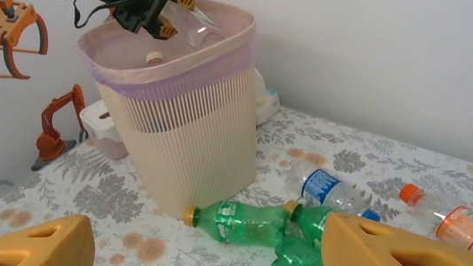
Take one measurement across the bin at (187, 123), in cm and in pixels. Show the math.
True span ~ 22.6 cm
Edges: (118, 130), (256, 75)
Apparent span = sqrt((256 - 118)**2 + (130 - 75)**2) = 149 px
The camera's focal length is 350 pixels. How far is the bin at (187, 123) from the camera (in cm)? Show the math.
Depth = focal length * true span / apparent span = 350 * 22.6 / 149 = 53.1 cm
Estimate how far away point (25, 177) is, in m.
0.839
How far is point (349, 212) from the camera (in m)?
0.516
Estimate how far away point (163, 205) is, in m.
0.599
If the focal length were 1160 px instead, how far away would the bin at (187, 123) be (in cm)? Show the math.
Depth = focal length * true span / apparent span = 1160 * 22.6 / 149 = 175.9 cm
